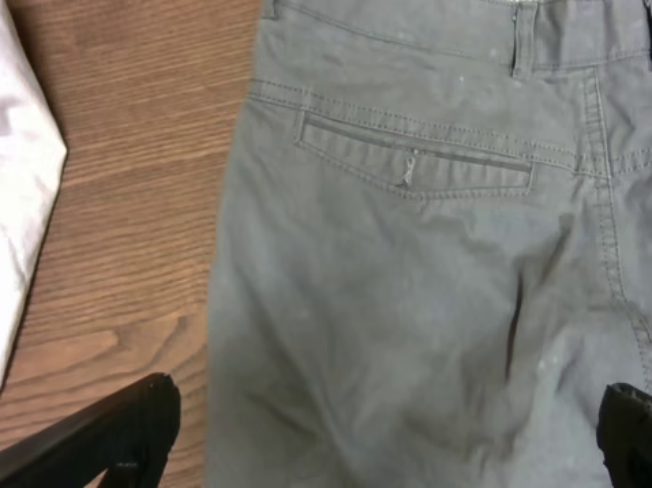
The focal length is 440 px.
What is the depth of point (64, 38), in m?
0.27
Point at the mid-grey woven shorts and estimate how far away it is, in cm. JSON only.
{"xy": [521, 220], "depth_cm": 25.5}
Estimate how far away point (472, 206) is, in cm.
25.6
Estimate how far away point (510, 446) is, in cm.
22.2
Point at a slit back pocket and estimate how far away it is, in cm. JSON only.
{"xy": [422, 168], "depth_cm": 25.9}
